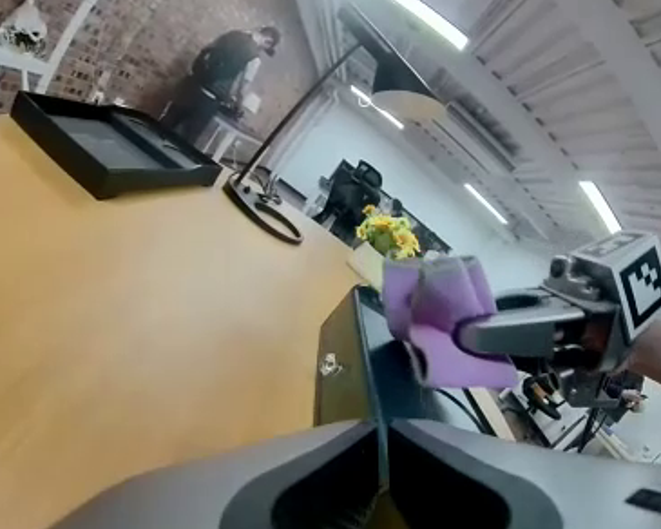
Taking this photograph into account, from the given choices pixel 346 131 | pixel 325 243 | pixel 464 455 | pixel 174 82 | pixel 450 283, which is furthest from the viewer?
pixel 346 131

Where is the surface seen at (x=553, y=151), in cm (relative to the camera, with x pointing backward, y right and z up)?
(-253.8, 265.9, 145.7)

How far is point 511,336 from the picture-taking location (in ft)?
0.558

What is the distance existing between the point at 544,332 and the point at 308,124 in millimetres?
5551

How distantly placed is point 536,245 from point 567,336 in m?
5.402

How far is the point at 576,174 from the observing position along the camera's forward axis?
252.1 centimetres

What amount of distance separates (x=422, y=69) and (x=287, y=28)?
1999 mm

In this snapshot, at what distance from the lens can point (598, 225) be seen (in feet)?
8.504

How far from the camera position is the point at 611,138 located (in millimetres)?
1696

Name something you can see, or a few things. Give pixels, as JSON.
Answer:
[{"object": "tray", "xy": [122, 149]}]

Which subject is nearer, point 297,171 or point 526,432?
point 526,432

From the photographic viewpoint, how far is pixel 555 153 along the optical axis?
253.8 centimetres

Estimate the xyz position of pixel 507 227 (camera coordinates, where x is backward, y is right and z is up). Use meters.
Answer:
(-4.557, 3.390, 0.760)

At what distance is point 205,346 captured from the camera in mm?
217

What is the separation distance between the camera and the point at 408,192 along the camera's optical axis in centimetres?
484.8

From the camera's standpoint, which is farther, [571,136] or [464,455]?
[571,136]

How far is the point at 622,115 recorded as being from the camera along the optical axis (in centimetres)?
139.5

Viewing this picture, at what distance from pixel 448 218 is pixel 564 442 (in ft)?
13.304
